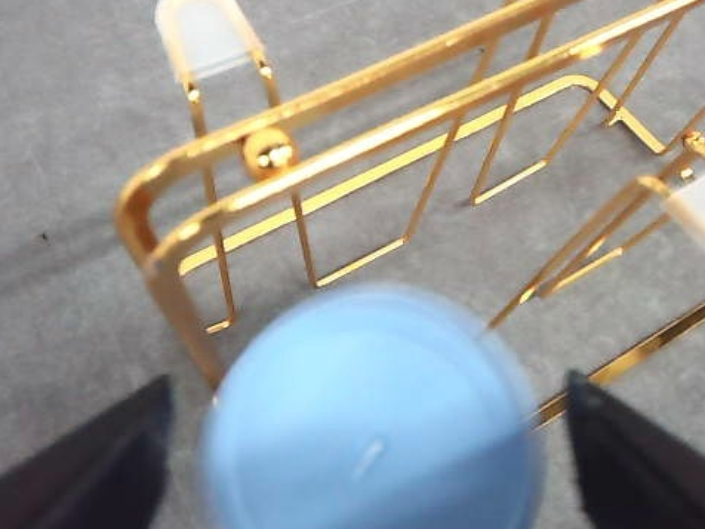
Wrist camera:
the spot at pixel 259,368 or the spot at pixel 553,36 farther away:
the spot at pixel 553,36
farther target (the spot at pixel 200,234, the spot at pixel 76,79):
the spot at pixel 76,79
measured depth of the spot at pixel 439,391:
12.6 cm
